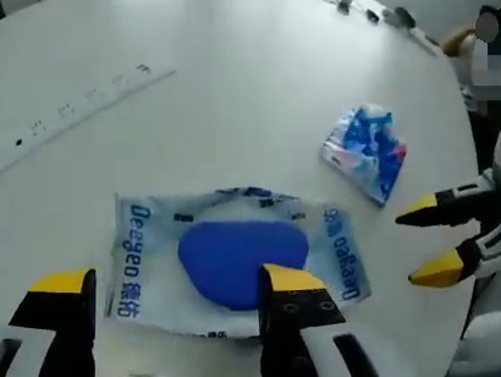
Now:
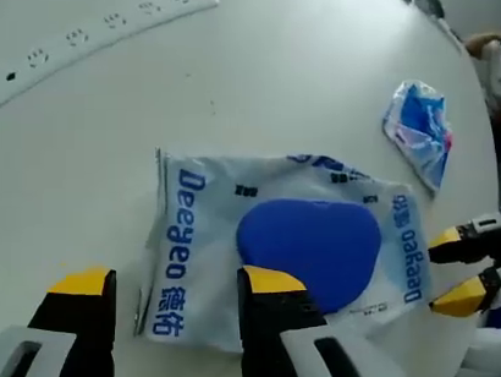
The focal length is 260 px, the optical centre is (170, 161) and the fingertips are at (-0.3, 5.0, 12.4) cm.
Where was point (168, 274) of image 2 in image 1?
[126, 273]
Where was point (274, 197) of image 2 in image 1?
[207, 221]
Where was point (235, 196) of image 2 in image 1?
[174, 222]
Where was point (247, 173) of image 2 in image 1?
[183, 205]
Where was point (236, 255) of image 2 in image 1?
[177, 262]
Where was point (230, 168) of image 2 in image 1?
[169, 202]
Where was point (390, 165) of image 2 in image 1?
[324, 185]
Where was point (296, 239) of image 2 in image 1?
[225, 251]
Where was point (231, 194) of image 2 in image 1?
[171, 220]
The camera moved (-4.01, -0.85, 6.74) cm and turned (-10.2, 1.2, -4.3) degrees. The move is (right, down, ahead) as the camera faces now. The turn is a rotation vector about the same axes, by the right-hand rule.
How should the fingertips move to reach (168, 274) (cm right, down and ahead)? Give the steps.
Same point in image 1: (126, 273)
Lens distortion: too large to triangulate
Depth by eye ≈ 12.0 cm
Right of the camera ≈ -0.1 cm
Down from the camera ≈ 5.6 cm
Offset = (right, down, depth) − fingertips = (-0.1, 5.6, 12.0) − (-0.3, 5.0, 12.4) = (0.2, 0.6, -0.4) cm
Between the fingers? yes
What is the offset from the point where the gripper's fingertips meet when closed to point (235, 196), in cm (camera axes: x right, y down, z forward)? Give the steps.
Same point in image 1: (174, 222)
Lens distortion: small
With the camera's turn undone = (174, 222) rotated by (10.2, -1.2, 4.3) degrees = (166, 175)
Disparity in x = 166 − 235 = -69 px
Pixels from centre = 166 − 170 = -4 px
Depth = (focal length × move right − pixels from centre × move ahead) / disparity = (260 × (-4.01) − (-4) × 6.74) / (-69) = (-1042.6 − (-26.96)) / (-69) = -1015.64 / (-69) = 14.7 cm
Right of the camera ≈ 3.8 cm
Down from the camera ≈ 2.0 cm
Offset = (right, down, depth) − fingertips = (3.8, 2.0, 14.7) − (-0.3, 5.0, 12.4) = (4.1, -3.0, 2.3) cm
Between the fingers? no
